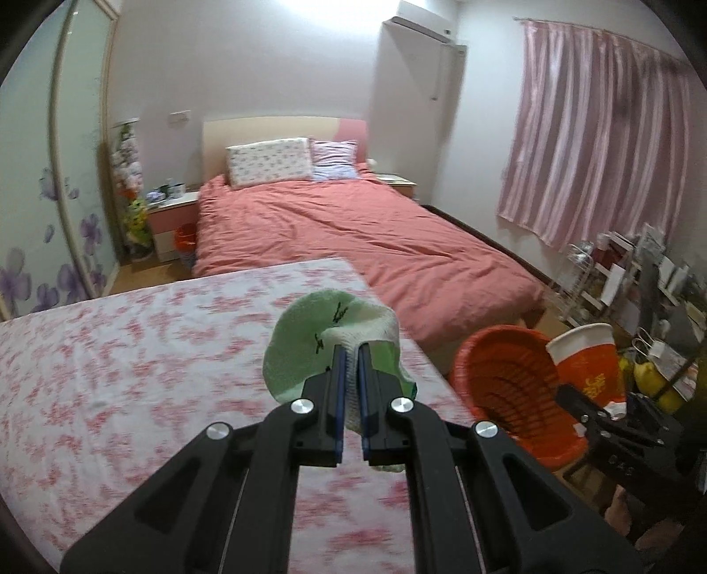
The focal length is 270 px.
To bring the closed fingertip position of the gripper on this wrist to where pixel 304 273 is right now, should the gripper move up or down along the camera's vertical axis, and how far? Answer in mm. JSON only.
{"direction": "up", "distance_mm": 65}

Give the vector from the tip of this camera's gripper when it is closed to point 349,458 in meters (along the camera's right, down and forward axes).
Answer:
(-0.003, 0.137, 0.107)

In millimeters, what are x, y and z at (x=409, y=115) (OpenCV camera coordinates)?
(611, -1861, 2448)

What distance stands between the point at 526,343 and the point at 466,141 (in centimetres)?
291.5

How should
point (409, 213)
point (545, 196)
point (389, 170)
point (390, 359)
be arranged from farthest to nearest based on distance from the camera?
point (389, 170) → point (545, 196) → point (409, 213) → point (390, 359)

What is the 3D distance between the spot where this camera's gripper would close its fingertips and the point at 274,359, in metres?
0.040

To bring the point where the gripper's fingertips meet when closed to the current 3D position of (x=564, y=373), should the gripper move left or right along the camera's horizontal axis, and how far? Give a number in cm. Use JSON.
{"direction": "right", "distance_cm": 16.4}

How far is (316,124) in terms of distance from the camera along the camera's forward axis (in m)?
2.047

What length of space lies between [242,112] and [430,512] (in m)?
2.453

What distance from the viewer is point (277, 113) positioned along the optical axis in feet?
6.206

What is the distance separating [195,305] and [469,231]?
3027mm

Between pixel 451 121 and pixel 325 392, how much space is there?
344.2 cm

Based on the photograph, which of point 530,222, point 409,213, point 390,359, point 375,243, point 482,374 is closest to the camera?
point 390,359

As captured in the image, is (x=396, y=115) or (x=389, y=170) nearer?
(x=396, y=115)

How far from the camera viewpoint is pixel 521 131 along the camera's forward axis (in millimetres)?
1882

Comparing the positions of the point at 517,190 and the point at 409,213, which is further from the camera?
the point at 517,190

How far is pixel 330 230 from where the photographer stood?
134.1 centimetres

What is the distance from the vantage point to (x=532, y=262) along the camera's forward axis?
2242 millimetres

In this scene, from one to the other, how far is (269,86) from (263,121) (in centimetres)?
33.8

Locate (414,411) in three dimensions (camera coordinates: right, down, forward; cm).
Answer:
(1.9, 3.7, 7.4)

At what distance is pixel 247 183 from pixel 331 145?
0.833 meters

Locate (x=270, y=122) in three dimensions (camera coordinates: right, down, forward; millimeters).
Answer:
(-677, -1365, 1859)

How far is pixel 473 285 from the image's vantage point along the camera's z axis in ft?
3.366

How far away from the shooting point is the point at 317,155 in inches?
82.77

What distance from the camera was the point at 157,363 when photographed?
289mm

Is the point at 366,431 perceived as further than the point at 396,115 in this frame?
No

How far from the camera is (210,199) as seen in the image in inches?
60.93
